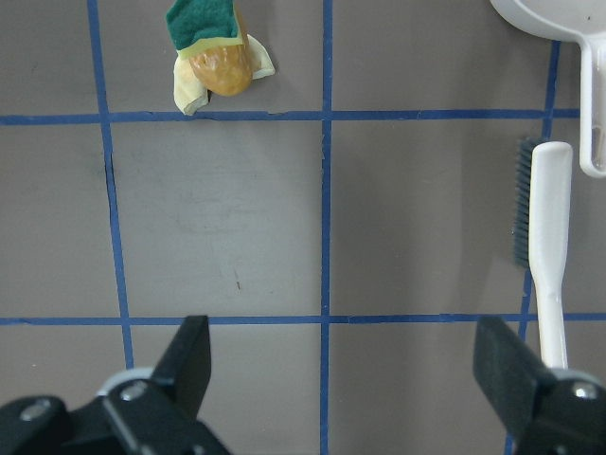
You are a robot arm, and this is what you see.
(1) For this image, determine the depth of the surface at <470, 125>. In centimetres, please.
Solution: About 47.4 cm
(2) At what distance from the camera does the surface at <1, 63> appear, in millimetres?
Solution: About 461 mm
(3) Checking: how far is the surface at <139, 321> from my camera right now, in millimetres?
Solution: About 505 mm
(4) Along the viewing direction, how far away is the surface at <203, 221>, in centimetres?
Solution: About 48.8 cm
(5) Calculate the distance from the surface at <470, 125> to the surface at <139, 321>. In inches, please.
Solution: About 16.9 in
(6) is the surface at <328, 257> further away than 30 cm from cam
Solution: Yes
